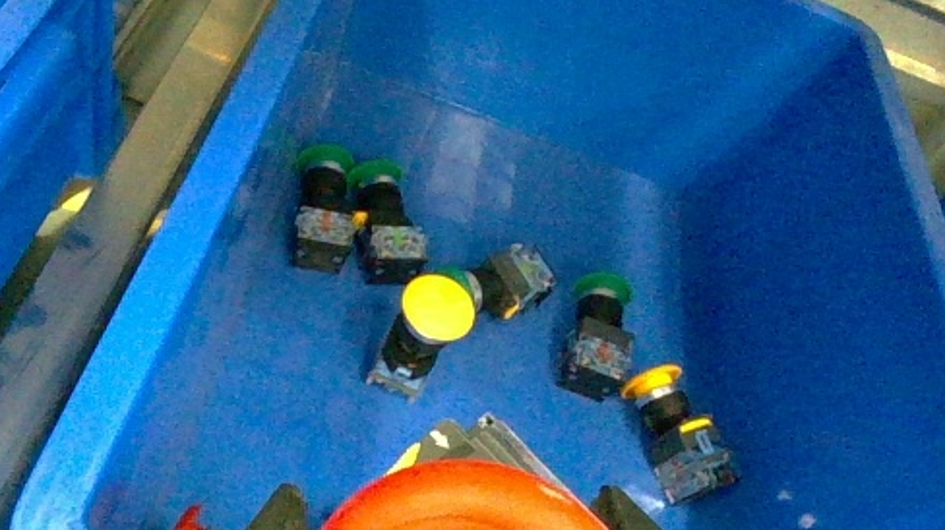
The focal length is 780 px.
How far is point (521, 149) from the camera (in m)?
0.594
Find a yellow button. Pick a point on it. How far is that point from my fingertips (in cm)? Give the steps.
Where the fingertips would meet: at (437, 510), depth: about 10.2 cm
Yellow button: at (438, 310), depth: about 40.5 cm
Forward = object depth - fingertip depth = 40.5 - 10.2 = 30.3 cm
Right of the fingertips: about 2.7 cm
Down from the fingertips: about -4.1 cm
Straight-line distance = sqrt(forward^2 + right^2 + down^2) = sqrt(30.3^2 + 2.7^2 + (-4.1)^2) = 30.7 cm
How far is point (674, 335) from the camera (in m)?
0.535
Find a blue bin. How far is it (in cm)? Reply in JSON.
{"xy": [76, 521], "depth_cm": 18.7}
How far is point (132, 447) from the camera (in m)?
0.226
